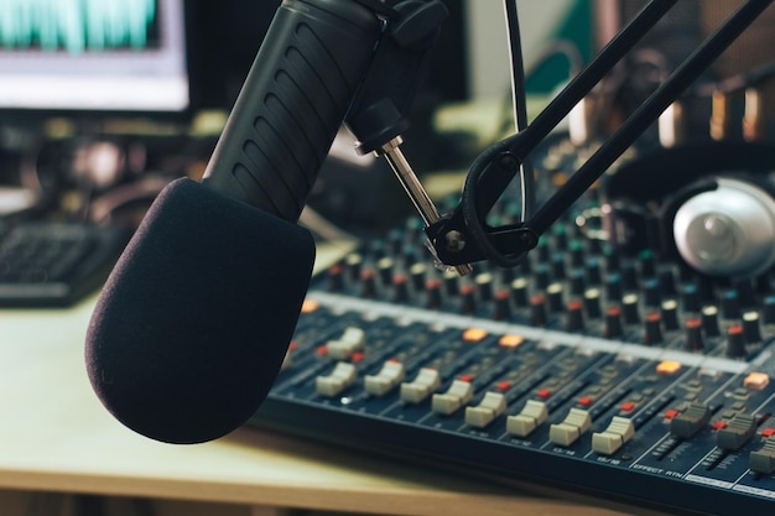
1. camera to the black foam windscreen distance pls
75.1 cm
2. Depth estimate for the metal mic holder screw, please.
78.8 cm
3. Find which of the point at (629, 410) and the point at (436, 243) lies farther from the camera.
the point at (629, 410)
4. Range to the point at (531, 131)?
78.0 cm
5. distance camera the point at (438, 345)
103.8 cm
